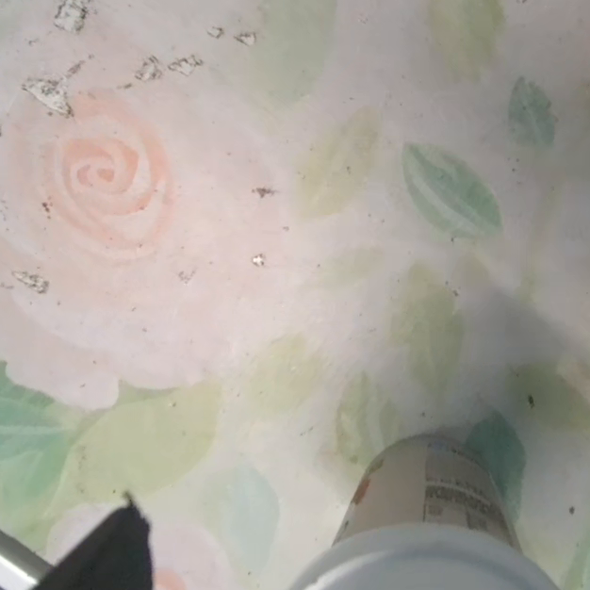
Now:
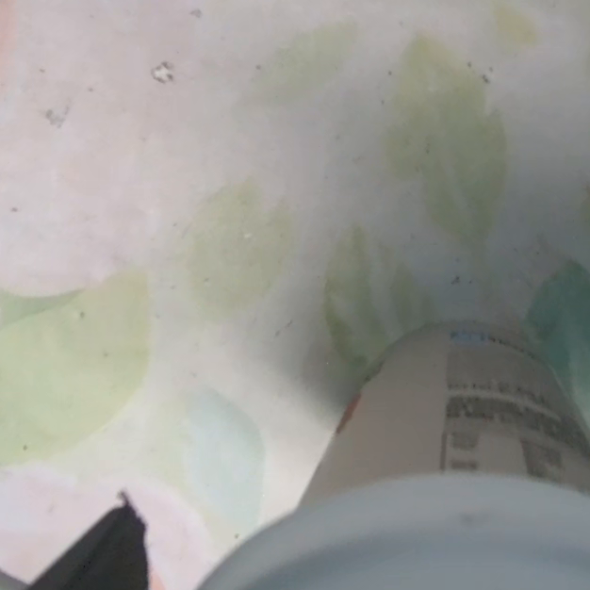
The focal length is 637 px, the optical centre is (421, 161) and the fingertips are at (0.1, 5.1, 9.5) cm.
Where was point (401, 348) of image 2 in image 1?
[394, 450]
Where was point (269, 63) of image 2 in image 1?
[325, 264]
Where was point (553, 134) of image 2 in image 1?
[493, 332]
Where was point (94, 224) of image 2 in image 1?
[195, 346]
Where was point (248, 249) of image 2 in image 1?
[292, 376]
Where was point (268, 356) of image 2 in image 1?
[293, 448]
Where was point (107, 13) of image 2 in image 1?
[230, 220]
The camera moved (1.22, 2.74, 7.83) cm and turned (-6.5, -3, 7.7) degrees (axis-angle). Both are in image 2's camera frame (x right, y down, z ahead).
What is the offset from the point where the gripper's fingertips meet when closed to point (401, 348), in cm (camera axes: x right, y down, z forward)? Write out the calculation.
Match in image 1: (394, 450)
Lens distortion: small, but non-square pixels can throw off triangulation
Estimated depth ≈ 12.3 cm
Right of the camera ≈ -0.4 cm
Down from the camera ≈ 3.4 cm
Offset = (right, down, depth) - fingertips = (-0.4, 3.4, 12.3) - (0.1, 5.1, 9.5) = (-0.5, -1.7, 2.8) cm
Between the fingers? no
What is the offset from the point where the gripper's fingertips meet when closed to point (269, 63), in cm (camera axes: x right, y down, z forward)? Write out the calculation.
Match in image 1: (325, 264)
Lens distortion: small, but non-square pixels can throw off triangulation
Estimated depth ≈ 12.0 cm
Right of the camera ≈ -2.9 cm
Down from the camera ≈ -1.7 cm
Offset = (right, down, depth) - fingertips = (-2.9, -1.7, 12.0) - (0.1, 5.1, 9.5) = (-3.0, -6.8, 2.5) cm
Between the fingers? no
